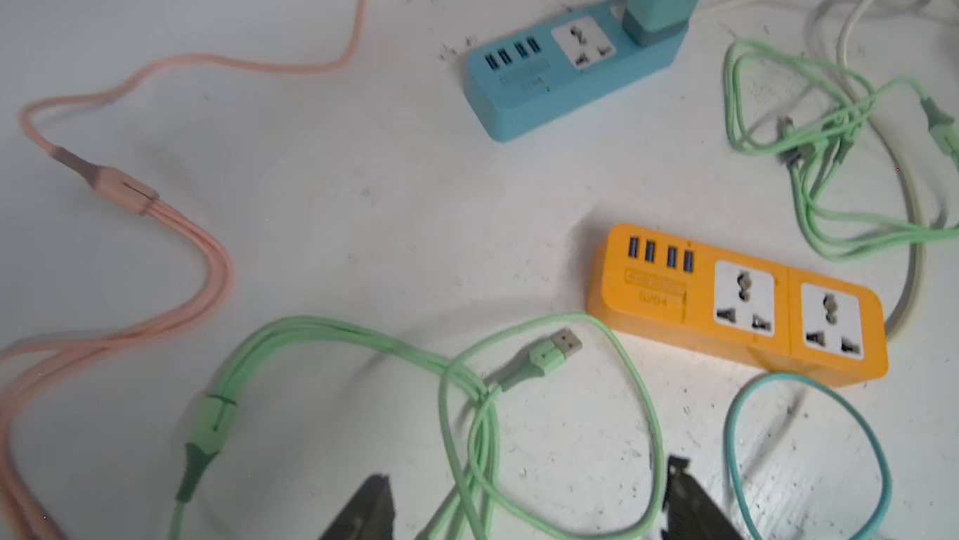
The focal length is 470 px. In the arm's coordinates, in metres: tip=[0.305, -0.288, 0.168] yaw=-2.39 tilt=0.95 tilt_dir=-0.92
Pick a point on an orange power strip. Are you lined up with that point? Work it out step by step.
Orange power strip: pixel (738, 303)
Where the gripper would land if lowered vertically: (485, 489)
Gap right in the picture: about 0.132 m
Gap up in the picture: about 0.083 m
Picture right, in the arm's axes = (cos(yaw), sin(yaw)) = (cos(-2.39), sin(-2.39)) = (-0.731, -0.683)
Picture up, in the arm's axes = (-sin(yaw), cos(yaw)) = (0.683, -0.731)
Move = gap right * picture right + gap up * picture up = 0.132 * (-0.731, -0.683) + 0.083 * (0.683, -0.731) = (-0.040, -0.151) m
Target = tip + move = (0.305, -0.288) + (-0.040, -0.151) = (0.265, -0.439) m
Distance to move = sqrt((-0.040)^2 + (-0.151)^2) = 0.156 m
Lined up (within 0.02 m)? 0.156 >= 0.02, so no
